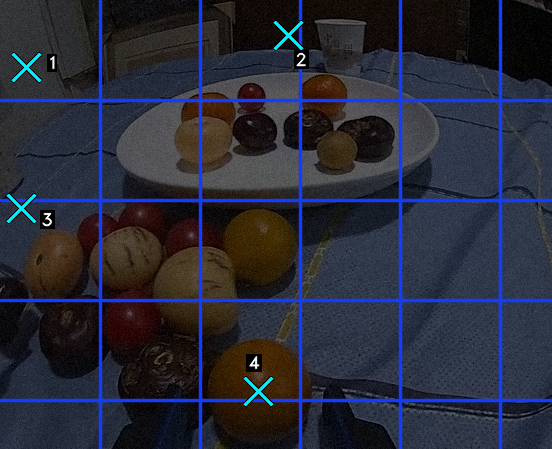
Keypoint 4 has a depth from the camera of 10.4 cm.
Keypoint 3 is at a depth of 29.6 cm.
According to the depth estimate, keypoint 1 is 111.7 cm from the camera.
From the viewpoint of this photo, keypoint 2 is 124.2 cm away.
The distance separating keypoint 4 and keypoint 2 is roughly 138.8 cm.
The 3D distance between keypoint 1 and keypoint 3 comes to 130.8 cm.
